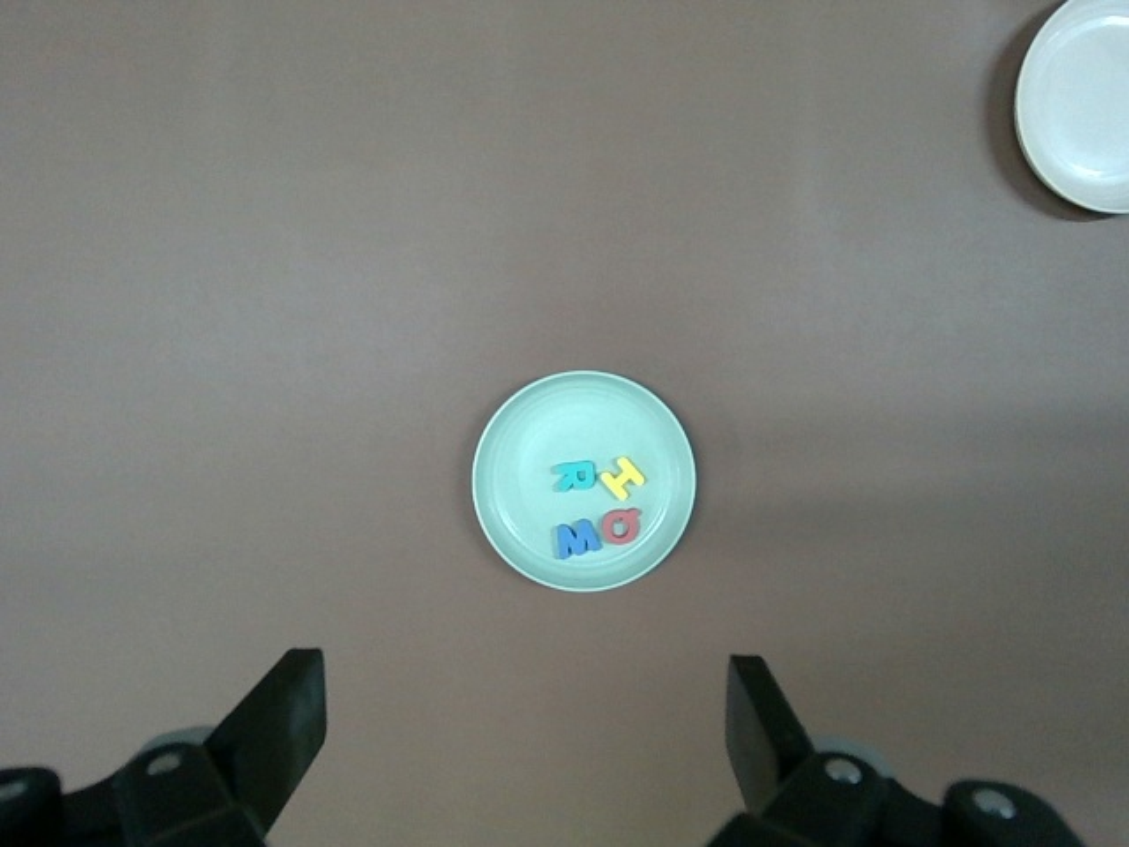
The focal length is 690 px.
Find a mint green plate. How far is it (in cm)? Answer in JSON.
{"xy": [590, 419], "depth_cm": 62.7}
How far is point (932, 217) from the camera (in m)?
0.626
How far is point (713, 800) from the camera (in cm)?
66.7
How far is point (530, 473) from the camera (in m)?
0.630
